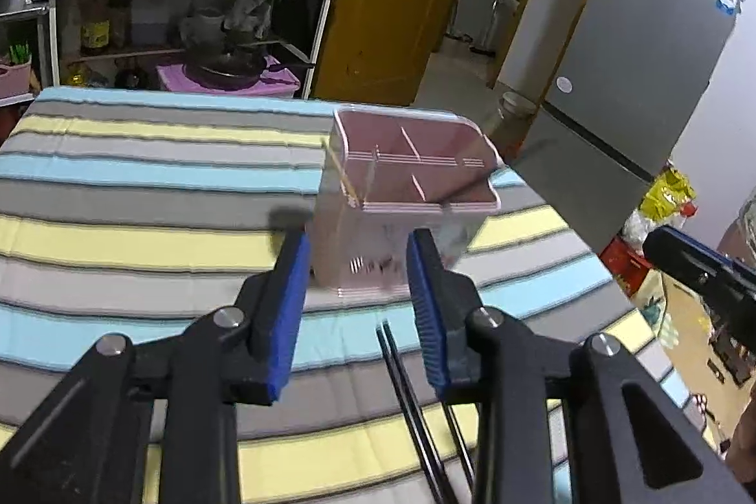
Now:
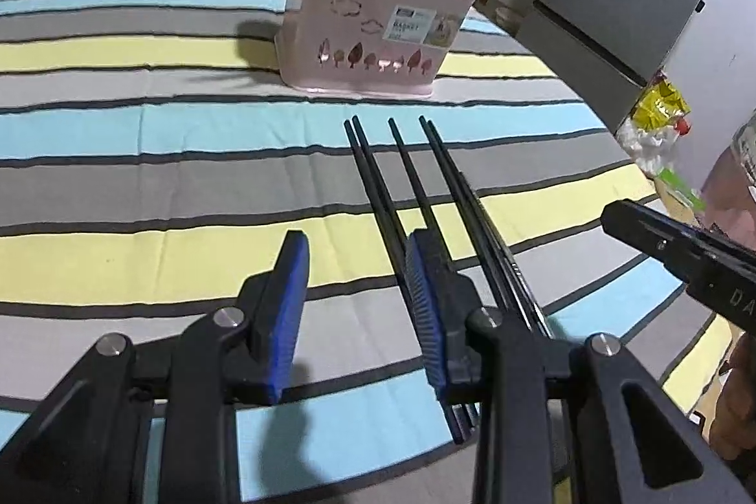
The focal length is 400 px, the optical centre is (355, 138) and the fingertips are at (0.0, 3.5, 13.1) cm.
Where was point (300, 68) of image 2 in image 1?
[333, 271]
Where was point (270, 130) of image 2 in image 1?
[311, 345]
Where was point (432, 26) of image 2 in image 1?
[456, 234]
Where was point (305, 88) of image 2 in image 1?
[339, 291]
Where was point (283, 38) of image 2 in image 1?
[314, 232]
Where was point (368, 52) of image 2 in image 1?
[397, 259]
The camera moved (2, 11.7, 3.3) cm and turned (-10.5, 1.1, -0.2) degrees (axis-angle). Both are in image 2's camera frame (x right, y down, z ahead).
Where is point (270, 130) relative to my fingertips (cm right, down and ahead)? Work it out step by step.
In image 1: (311, 345)
Lens distortion: too large to triangulate
Depth ≈ 28.0 cm
Right of the camera ≈ -6.1 cm
Down from the camera ≈ -0.6 cm
From the fingertips = (right, down, depth) - fingertips = (-6.1, -0.6, 28.0) - (0.0, 3.5, 13.1) = (-6.1, -4.1, 14.9) cm
Between the fingers? no
